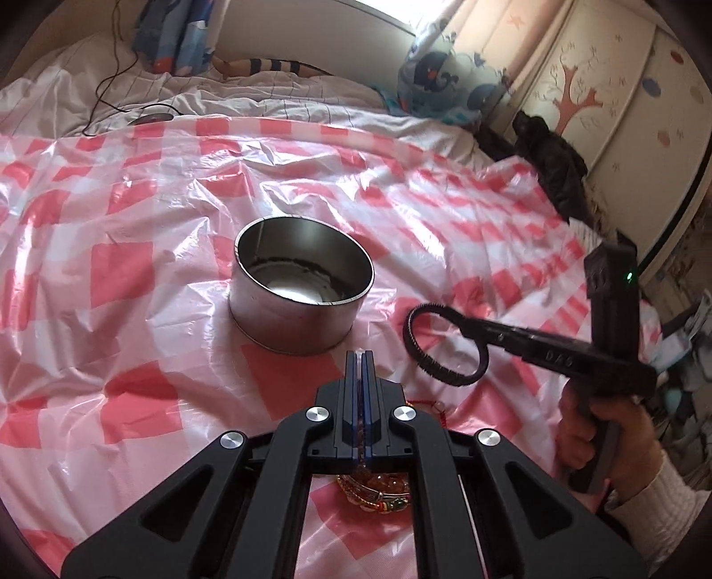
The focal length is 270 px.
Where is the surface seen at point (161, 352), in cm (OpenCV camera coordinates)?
(-11.6, 3.8, 13.3)

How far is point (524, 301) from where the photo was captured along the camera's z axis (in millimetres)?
353

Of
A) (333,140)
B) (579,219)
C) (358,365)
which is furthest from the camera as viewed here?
(579,219)

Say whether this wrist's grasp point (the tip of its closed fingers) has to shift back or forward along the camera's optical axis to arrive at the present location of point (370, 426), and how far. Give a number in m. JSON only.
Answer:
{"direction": "back", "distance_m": 0.053}

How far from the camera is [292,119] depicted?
526mm

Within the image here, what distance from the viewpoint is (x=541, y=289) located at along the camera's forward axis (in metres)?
0.386

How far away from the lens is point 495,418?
7.10 inches

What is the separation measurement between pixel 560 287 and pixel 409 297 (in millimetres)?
428

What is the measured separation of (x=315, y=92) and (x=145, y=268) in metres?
0.760

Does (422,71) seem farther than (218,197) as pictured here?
Yes

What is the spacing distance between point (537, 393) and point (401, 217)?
286 mm

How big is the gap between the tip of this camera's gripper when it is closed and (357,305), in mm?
52

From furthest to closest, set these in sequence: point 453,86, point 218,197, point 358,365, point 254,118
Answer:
point 453,86 → point 254,118 → point 218,197 → point 358,365

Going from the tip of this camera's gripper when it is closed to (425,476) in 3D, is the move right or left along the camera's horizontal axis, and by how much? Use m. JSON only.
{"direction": "right", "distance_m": 0.017}

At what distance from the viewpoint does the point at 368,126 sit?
60.4 centimetres

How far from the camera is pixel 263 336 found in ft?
0.550

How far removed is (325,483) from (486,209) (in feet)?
1.932

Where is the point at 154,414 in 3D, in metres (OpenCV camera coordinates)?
(-0.113, 0.071, 0.113)

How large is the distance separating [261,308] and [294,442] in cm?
10.2

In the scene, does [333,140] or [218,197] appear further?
[333,140]

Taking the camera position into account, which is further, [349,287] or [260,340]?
[349,287]

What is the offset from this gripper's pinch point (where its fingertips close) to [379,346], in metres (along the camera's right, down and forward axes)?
(0.020, 0.008, 0.072)

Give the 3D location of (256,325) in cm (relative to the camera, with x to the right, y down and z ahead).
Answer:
(-6.1, 2.3, 16.4)

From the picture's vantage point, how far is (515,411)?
186 millimetres

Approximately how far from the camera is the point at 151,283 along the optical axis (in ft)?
0.515

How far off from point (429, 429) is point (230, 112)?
2.133 ft

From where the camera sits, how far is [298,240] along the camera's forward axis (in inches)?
8.80
